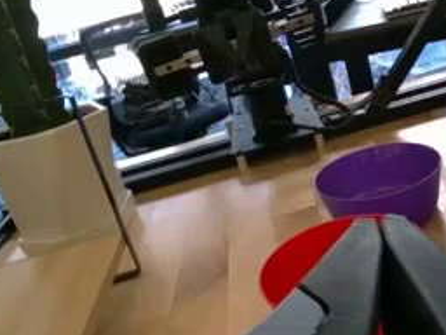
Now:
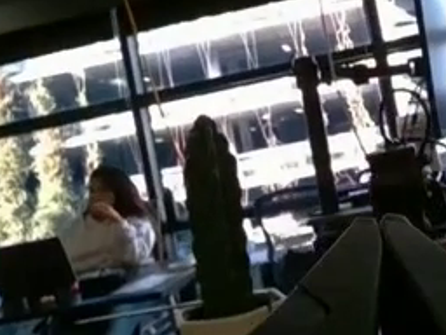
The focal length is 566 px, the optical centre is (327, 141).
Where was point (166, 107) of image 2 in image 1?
out of view
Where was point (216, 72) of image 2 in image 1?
out of view
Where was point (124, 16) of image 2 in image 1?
out of view
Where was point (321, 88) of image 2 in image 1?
out of view
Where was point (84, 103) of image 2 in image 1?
out of view
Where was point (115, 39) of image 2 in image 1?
out of view
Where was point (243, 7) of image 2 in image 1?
out of view
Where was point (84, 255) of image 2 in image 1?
out of view
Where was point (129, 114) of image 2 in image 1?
out of view
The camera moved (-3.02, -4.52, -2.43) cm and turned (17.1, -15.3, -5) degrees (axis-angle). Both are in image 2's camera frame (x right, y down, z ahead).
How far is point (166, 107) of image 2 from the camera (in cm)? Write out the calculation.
Match in image 1: out of view, so can't triangulate
Depth ~ 340.7 cm
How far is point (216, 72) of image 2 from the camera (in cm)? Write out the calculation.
Match in image 1: out of view, so can't triangulate
Depth ~ 339.7 cm
